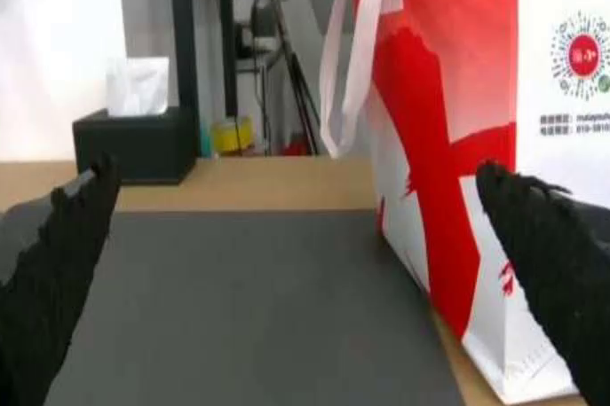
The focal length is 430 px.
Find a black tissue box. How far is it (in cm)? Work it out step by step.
Pixel: (153, 148)
Edge pixels: (76, 150), (195, 144)
Apparent size = √((195 − 76)² + (150 − 144)²) = 119 px
Actual size ≈ 22.3 cm
Depth = focal length × actual size ÷ apparent size = 430 × 22.3 ÷ 119 = 80.6 cm
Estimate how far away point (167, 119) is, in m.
0.78
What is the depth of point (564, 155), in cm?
29.7
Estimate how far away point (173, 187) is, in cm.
77.8
